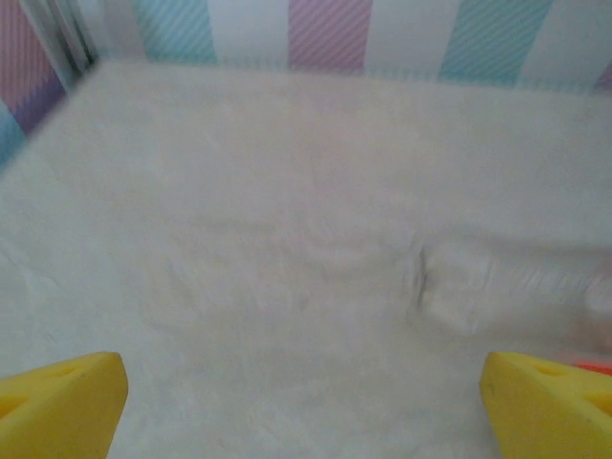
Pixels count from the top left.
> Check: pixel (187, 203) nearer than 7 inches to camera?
No
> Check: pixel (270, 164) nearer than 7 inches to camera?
No
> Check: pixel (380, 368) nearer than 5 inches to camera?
No
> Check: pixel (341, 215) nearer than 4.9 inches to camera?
No
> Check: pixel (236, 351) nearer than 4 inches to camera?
No
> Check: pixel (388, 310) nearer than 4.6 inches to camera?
No
